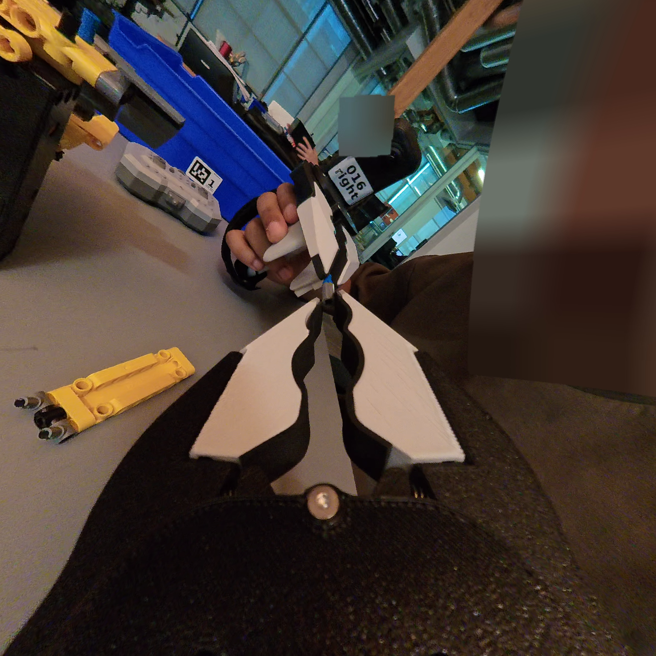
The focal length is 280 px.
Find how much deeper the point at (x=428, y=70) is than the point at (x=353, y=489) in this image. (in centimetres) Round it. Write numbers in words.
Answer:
two hundred one centimetres
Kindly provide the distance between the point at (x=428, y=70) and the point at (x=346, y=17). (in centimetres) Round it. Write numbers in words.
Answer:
three hundred forty-four centimetres
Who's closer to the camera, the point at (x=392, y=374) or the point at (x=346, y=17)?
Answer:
the point at (x=392, y=374)
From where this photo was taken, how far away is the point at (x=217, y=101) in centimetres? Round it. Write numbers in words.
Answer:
forty-eight centimetres
